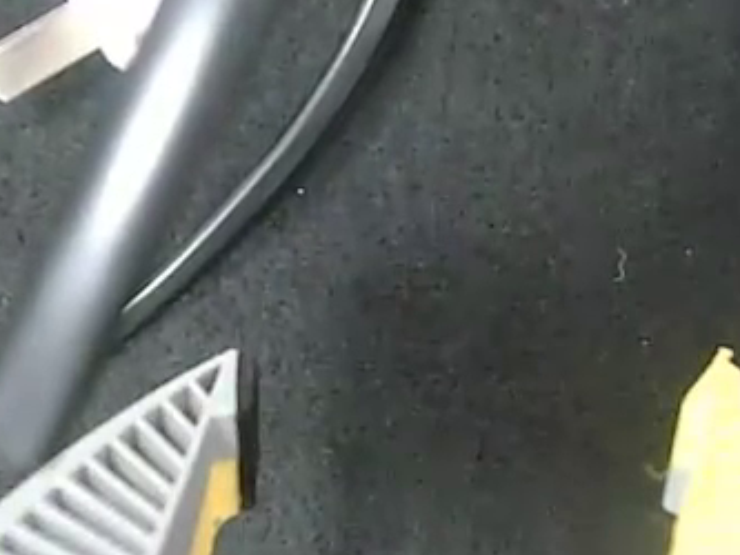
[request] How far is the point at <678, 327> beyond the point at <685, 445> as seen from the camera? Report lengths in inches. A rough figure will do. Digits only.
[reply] 1
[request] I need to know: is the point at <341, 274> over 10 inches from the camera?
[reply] No.
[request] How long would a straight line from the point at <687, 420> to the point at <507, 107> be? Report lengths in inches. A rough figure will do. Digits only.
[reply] 2
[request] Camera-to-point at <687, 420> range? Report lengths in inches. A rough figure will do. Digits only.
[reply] 5
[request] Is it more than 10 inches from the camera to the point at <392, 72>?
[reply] No.
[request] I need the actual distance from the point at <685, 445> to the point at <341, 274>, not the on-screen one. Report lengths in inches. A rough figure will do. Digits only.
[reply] 2
